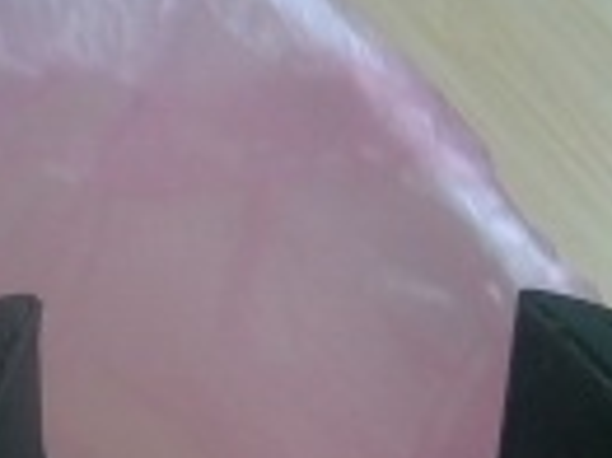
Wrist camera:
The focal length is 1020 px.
What's the range from the camera to the surface at (567,189)? Tell me briefly.
Approximately 34.1 centimeters.
Depth-wise, the surface at (161,35) or the surface at (581,2): which comes first? Tell me briefly.
The surface at (161,35) is nearer the lens.
depth of the surface at (413,63)
Tell me briefly.
The depth is 35.2 centimeters.
distance from camera to the surface at (123,11)? Tell me briefly.
The surface at (123,11) sits about 13.6 centimeters away.
Please report the distance between the lens and the surface at (562,221). Tell me briefly.
Somewhere near 33.3 centimeters.
how far apart the surface at (562,221) and the surface at (581,2)
Tell me briefly.
Close to 10.1 centimeters.
How far does the surface at (72,427) lie from the point of view of this shot? Tell me briefly.
Approximately 24.8 centimeters.
